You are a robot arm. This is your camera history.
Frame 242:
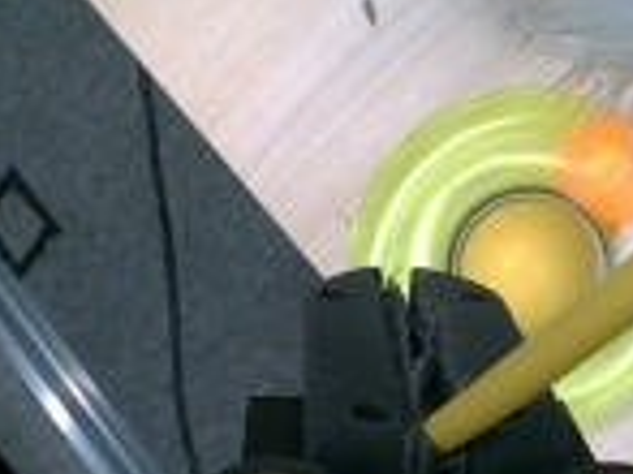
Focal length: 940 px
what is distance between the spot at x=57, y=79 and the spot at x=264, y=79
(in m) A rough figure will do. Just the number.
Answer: 0.9
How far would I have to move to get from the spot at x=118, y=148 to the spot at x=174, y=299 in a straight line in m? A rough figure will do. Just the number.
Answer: 0.2
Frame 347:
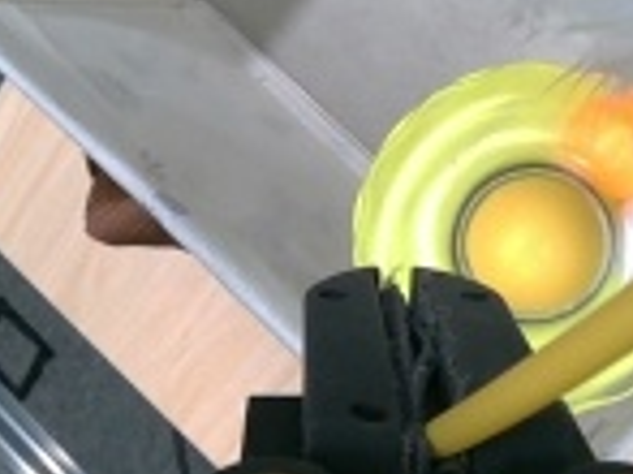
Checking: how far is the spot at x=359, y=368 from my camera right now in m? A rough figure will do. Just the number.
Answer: 0.1
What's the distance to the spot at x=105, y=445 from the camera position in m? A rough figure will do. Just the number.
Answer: 1.3
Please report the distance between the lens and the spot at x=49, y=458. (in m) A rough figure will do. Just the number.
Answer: 1.4
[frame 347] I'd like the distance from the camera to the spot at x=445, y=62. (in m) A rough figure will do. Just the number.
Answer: 0.4
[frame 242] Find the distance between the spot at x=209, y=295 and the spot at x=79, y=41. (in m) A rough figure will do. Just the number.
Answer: 0.4
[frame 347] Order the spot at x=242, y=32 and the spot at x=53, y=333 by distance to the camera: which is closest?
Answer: spot at x=242, y=32
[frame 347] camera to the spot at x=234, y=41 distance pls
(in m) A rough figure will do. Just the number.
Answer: 0.5
